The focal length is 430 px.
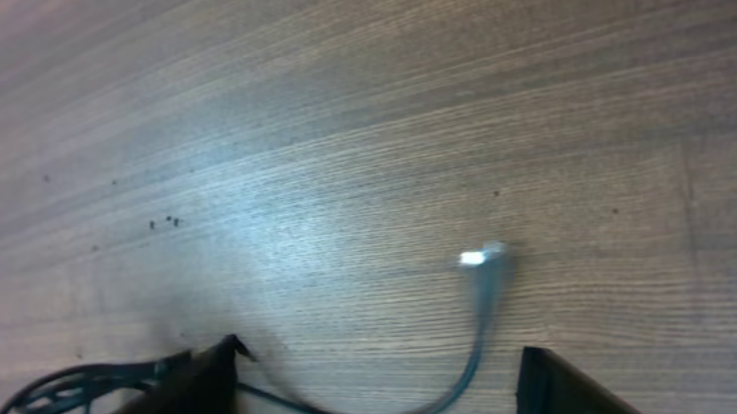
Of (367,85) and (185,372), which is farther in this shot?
(367,85)

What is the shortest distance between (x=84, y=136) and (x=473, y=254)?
36.1 cm

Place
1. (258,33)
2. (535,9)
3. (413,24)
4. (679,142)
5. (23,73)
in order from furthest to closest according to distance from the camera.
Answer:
(23,73), (258,33), (413,24), (535,9), (679,142)

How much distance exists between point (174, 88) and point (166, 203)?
0.094m

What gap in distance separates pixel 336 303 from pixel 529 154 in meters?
0.156

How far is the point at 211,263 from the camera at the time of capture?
13.20 inches

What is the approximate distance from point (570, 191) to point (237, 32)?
26.2 centimetres

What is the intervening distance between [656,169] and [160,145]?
1.154 feet

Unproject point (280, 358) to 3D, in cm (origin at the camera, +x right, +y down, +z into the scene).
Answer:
(-6.3, 10.9, 31.0)

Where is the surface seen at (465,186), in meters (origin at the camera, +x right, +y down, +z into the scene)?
(0.059, -0.012, 0.258)

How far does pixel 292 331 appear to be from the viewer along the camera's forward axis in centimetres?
30.6

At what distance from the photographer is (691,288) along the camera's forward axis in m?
0.212

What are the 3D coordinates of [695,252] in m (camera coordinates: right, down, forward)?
(0.166, 0.023, 0.211)

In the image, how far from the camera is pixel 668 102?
0.217 metres

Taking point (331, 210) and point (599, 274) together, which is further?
point (331, 210)

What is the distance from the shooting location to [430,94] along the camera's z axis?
26.8cm

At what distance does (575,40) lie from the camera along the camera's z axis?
235mm

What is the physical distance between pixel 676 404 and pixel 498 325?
0.313 feet

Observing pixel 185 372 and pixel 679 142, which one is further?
pixel 679 142

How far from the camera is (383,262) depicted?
27.9 cm

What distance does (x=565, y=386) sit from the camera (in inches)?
2.87

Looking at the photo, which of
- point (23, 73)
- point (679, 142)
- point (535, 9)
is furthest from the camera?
point (23, 73)

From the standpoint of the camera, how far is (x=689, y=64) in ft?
0.699
